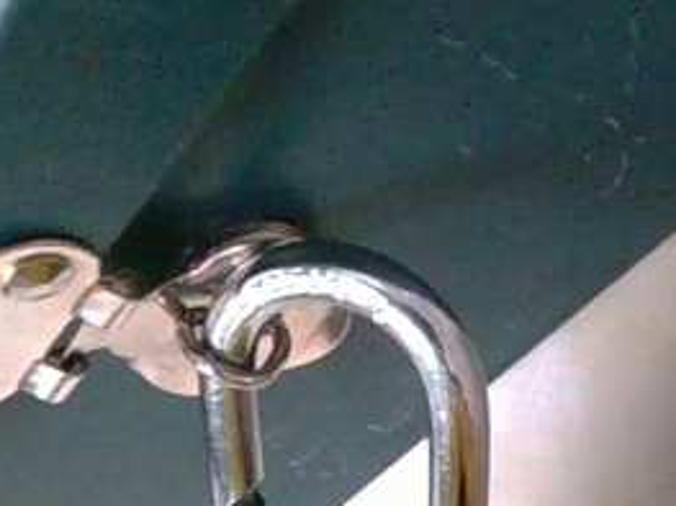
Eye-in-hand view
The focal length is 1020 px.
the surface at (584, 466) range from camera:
4.4 inches
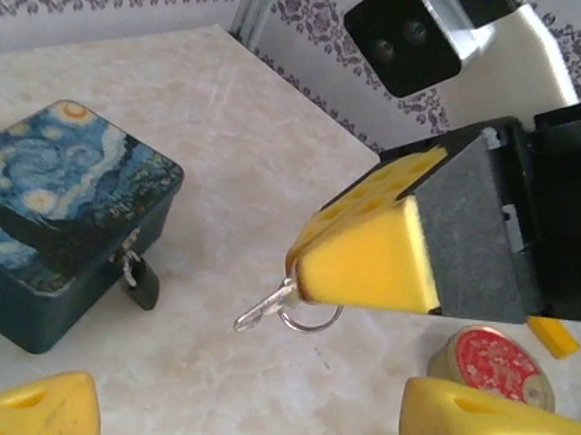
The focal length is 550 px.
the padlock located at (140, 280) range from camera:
16.4 inches
